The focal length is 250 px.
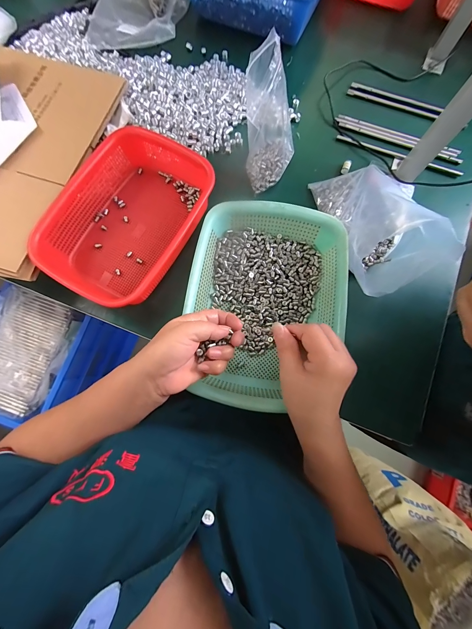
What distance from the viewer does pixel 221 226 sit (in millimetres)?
418

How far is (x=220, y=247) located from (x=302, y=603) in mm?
407

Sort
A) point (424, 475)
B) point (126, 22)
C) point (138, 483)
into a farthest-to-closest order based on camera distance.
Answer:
1. point (424, 475)
2. point (126, 22)
3. point (138, 483)

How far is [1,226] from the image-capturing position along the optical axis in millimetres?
409

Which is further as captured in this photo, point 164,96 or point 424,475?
point 424,475

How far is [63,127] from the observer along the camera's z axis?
452mm

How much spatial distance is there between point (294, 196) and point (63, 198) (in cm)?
40.1

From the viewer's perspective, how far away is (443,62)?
0.540m

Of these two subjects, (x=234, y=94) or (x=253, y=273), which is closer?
(x=253, y=273)

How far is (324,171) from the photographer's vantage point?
19.45 inches

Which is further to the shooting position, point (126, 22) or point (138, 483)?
point (126, 22)

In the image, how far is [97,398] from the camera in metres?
0.281

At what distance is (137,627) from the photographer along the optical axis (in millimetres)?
139

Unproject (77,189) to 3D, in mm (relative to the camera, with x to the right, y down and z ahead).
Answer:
(-264, -209, 422)

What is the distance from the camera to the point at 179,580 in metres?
0.164

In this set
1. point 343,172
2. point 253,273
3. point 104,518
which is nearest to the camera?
point 104,518

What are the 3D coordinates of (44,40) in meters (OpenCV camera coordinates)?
(-0.413, -0.591, 0.547)

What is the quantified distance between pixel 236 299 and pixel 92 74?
48.9cm

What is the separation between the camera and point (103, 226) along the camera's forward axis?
18.18 inches

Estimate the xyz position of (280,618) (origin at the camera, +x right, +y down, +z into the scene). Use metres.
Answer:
(0.028, 0.191, 0.159)

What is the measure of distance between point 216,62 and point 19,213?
503 mm

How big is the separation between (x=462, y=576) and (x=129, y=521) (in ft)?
2.332

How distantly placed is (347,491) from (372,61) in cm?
81.5
